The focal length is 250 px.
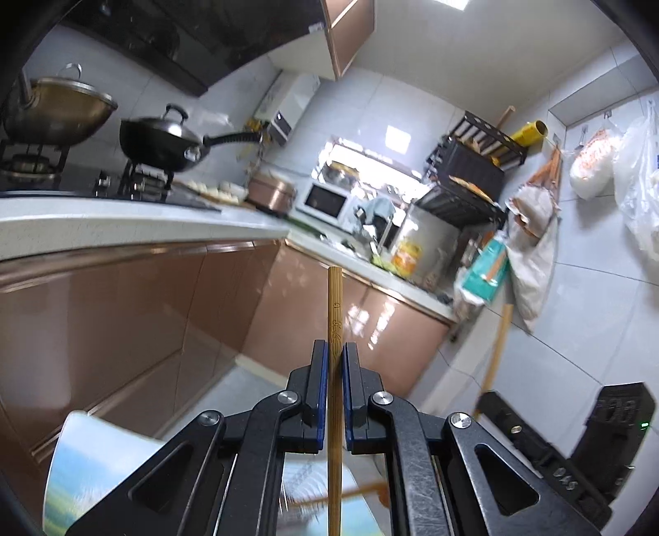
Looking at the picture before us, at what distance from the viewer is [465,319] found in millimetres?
989

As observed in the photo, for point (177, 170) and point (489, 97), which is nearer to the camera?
point (177, 170)

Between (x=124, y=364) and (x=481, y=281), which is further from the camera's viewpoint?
(x=481, y=281)

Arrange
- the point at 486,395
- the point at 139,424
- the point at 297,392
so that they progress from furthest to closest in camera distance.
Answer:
the point at 139,424 > the point at 486,395 > the point at 297,392

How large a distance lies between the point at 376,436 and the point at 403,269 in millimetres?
1564

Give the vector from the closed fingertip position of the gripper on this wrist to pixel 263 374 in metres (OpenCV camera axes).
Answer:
(-0.384, 0.471, 1.150)

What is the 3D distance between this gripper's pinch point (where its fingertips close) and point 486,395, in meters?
0.117

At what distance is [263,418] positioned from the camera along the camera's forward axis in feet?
0.216

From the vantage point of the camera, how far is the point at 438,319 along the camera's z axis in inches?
43.92

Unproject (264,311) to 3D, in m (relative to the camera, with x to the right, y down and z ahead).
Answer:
(-0.344, 0.149, 1.213)

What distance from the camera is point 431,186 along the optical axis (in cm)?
107.9

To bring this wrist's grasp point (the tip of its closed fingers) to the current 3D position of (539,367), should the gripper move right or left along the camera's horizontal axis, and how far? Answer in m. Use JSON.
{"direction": "right", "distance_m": 0.690}

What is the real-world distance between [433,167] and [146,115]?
1283mm

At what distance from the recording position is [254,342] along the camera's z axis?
125.5 centimetres

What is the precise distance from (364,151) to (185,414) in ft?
5.938

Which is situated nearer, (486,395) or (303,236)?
(486,395)

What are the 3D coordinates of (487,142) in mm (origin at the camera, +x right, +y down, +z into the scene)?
(793, -719, 993)

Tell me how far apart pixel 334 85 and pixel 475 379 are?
2.034 meters

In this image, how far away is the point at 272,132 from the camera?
4.227 feet

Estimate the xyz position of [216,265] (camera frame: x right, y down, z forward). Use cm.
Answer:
(-32.4, -4.2, 64.2)

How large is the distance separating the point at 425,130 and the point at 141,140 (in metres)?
1.699

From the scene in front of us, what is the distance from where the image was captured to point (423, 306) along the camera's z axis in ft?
3.656

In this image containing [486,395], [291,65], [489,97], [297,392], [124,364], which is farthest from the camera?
[489,97]

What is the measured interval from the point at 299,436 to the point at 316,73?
151.2 centimetres

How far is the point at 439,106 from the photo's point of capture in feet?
4.680

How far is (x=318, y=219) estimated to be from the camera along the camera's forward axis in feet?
5.360

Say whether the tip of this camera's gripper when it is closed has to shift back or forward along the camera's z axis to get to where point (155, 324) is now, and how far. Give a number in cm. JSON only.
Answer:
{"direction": "forward", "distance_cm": 32.8}
